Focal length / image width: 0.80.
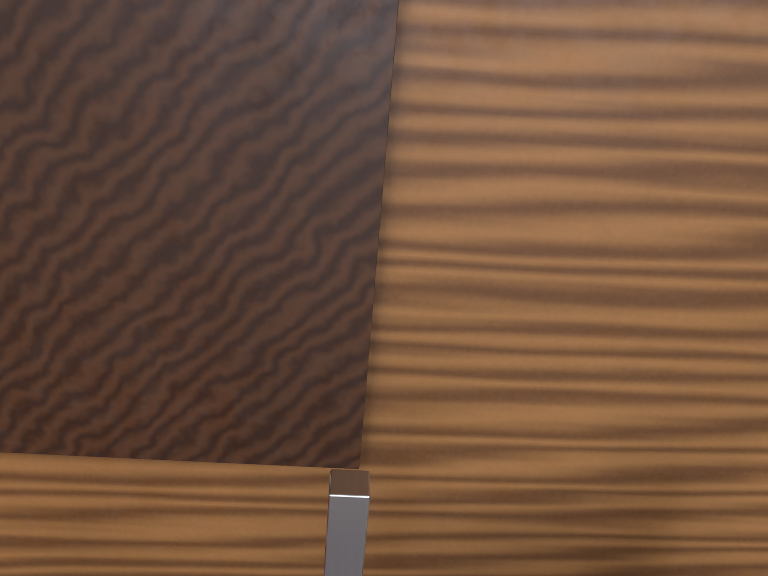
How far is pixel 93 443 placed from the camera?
103.9 cm

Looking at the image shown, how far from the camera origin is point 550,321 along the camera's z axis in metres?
1.018

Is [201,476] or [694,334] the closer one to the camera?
[694,334]

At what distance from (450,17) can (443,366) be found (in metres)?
0.540

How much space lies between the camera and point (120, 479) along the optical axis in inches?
43.48

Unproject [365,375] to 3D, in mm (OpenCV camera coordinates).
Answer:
(-30, 143, 1009)

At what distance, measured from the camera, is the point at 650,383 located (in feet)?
3.505

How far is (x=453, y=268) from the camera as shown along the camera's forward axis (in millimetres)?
978

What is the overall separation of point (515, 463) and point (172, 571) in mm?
687

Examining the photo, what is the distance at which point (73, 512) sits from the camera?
3.700ft

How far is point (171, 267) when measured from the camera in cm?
92.9

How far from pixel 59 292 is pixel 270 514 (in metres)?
0.541

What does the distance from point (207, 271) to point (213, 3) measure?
372 millimetres

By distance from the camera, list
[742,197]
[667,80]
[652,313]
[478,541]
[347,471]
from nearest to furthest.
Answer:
[347,471]
[667,80]
[742,197]
[652,313]
[478,541]

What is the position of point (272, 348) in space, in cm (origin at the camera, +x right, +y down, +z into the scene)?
(-17.8, 9.7, 98.5)

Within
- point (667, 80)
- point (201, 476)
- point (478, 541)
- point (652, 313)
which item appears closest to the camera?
point (667, 80)

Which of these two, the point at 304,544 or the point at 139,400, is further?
the point at 304,544

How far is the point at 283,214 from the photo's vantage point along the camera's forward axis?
0.905 meters

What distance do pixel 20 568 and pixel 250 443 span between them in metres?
0.548

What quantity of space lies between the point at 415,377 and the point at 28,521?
76.2cm

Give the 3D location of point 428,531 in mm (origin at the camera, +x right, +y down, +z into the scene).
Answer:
(84, 462, 1173)

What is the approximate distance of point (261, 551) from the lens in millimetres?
1177

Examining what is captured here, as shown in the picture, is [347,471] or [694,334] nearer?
[347,471]
